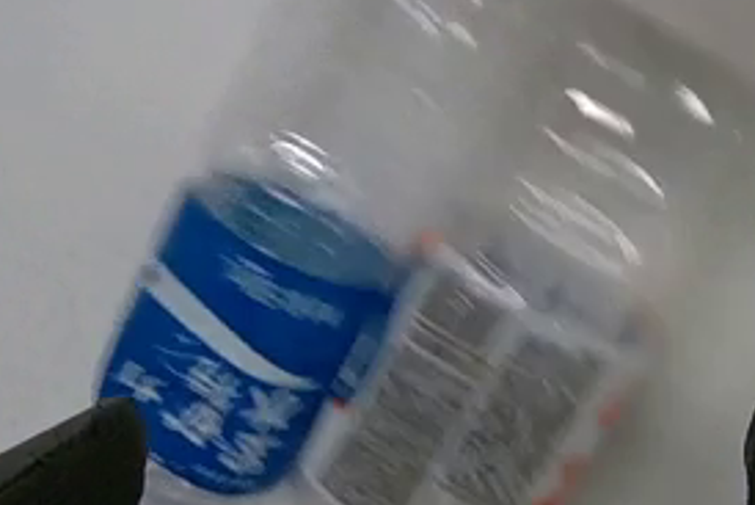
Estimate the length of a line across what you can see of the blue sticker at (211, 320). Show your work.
Real span ≈ 5.9 cm
Opposite edges: (137, 278), (329, 388)
Apparent span = sqrt((329 - 137)^2 + (388 - 278)^2) = 221 px
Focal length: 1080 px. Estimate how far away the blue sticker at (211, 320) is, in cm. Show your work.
Depth = focal length * real span / apparent span = 1080 * 5.9 / 221 = 28.8 cm
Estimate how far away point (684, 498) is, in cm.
31.9
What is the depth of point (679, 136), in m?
0.30
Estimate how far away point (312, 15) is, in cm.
31.5
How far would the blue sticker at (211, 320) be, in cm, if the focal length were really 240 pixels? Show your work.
Depth = focal length * real span / apparent span = 240 * 5.9 / 221 = 6.4 cm
